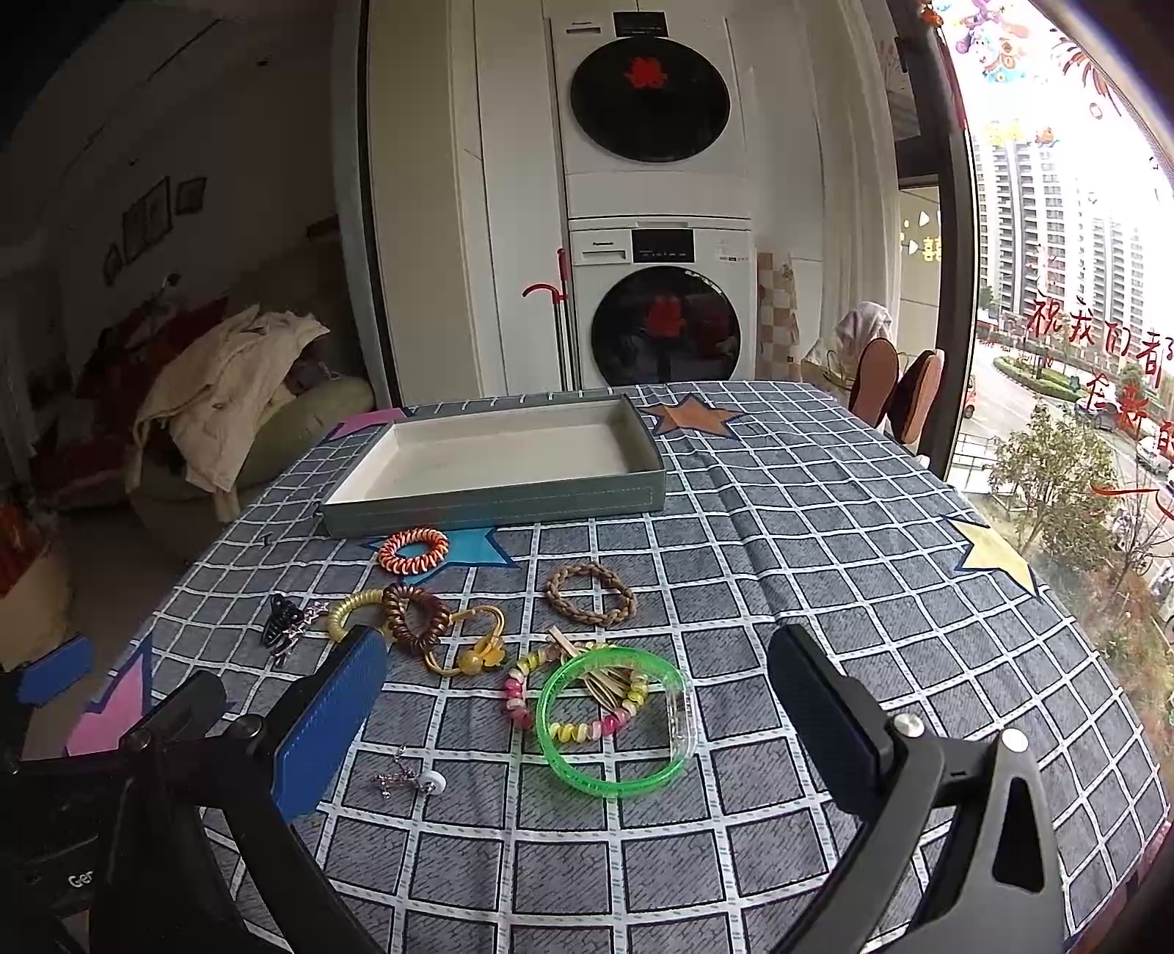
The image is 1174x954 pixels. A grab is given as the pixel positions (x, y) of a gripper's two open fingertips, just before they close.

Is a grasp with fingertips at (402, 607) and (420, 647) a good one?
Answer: No

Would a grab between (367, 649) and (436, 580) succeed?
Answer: Yes

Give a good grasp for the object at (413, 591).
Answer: [[376, 642], [459, 603]]

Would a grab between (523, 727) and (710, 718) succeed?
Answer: Yes

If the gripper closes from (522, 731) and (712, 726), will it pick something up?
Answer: Yes

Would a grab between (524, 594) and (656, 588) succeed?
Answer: Yes

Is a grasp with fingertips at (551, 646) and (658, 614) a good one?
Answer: No

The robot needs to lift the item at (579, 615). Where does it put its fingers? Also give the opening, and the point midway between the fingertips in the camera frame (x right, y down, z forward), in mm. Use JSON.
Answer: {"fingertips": [[531, 601], [648, 591]], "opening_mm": 74, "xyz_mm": [10, 59, 277]}

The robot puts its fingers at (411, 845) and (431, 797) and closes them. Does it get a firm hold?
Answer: No

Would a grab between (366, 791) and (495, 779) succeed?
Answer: Yes

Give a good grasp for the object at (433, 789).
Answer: [[425, 830], [442, 745]]

